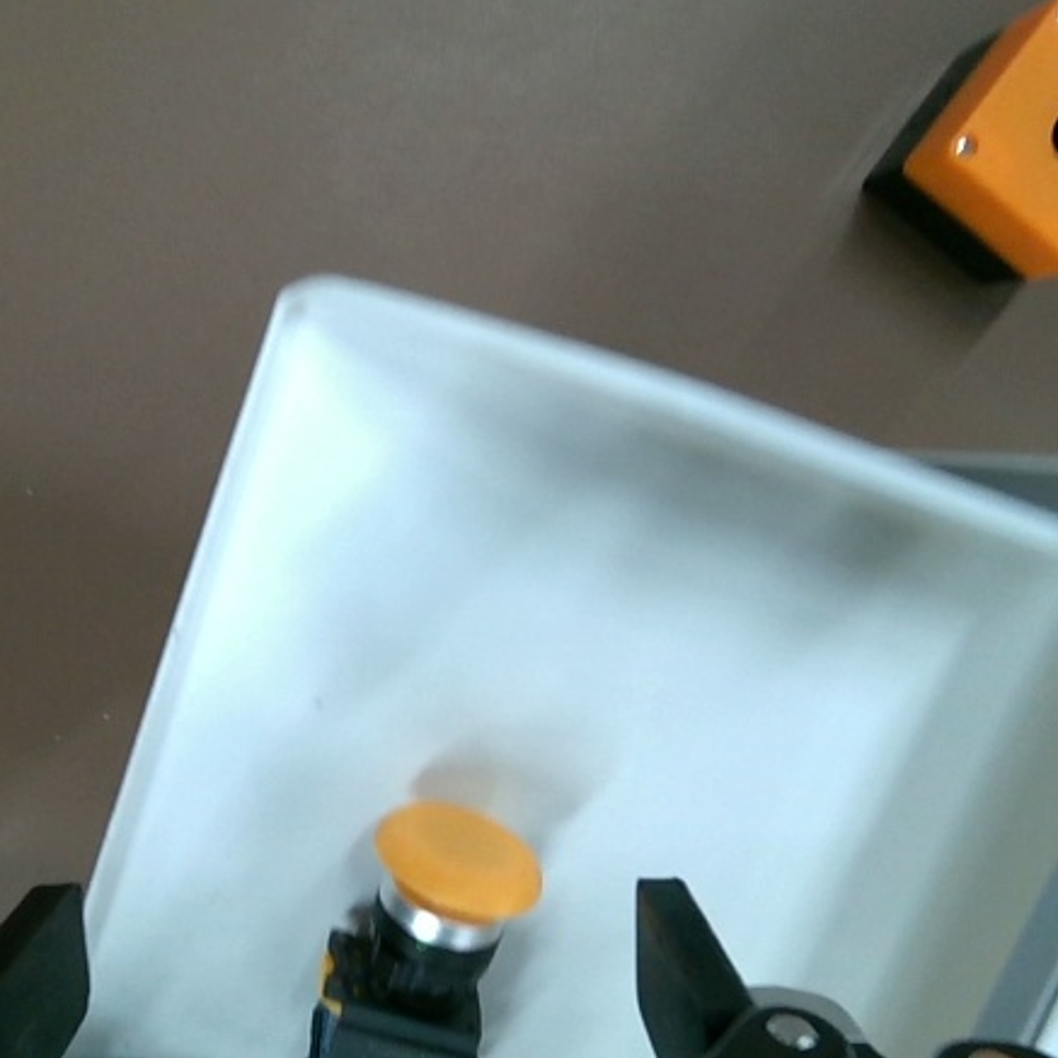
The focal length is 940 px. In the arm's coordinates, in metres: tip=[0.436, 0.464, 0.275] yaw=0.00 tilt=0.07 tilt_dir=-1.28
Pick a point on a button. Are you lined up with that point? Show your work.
Button: pixel (453, 870)
Where the gripper would land: (368, 762)
Offset right in the picture ~ 0.019 m
Offset up in the picture ~ -0.011 m
Picture right, in the arm's axes = (cos(yaw), sin(yaw)) = (cos(0.00), sin(0.00)) = (1.000, 0.000)
Picture up, in the arm's axes = (-sin(yaw), cos(yaw)) = (0.000, 1.000)
Move = offset right * picture right + offset up * picture up = 0.019 * (1.000, 0.000) + (-0.011) * (0.000, 1.000) = (0.019, -0.011) m
Target = tip + move = (0.436, 0.464) + (0.019, -0.011) = (0.455, 0.453) m
Distance to move = sqrt(0.019**2 + (-0.011)**2) = 0.022 m
Lined up (within 0.02 m)? 0.022 >= 0.02, so no
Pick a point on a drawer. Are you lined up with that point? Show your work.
Drawer: pixel (371, 579)
Where the gripper would land: (368, 762)
Offset right in the picture ~ 0.002 m
Offset up in the picture ~ 0.045 m
Picture right, in the arm's axes = (cos(yaw), sin(yaw)) = (cos(0.00), sin(0.00)) = (1.000, 0.000)
Picture up, in the arm's axes = (-sin(yaw), cos(yaw)) = (0.000, 1.000)
Move = offset right * picture right + offset up * picture up = 0.002 * (1.000, 0.000) + 0.045 * (0.000, 1.000) = (0.002, 0.045) m
Target = tip + move = (0.436, 0.464) + (0.002, 0.045) = (0.438, 0.509) m
Distance to move = sqrt(0.002**2 + 0.045**2) = 0.045 m
Lined up (within 0.02 m)? 0.045 >= 0.02, so no
